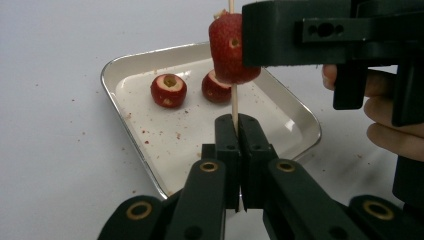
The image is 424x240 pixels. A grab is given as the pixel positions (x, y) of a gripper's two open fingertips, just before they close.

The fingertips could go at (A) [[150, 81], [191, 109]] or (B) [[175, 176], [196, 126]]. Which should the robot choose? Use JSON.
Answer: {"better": "A", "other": "misses"}

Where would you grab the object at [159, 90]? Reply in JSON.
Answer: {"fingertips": [[148, 83], [189, 110]]}

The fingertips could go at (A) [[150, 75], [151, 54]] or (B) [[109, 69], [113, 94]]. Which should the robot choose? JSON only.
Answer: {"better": "A", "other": "finger_hits_object"}

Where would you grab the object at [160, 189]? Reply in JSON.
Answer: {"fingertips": [[92, 76], [129, 86]]}

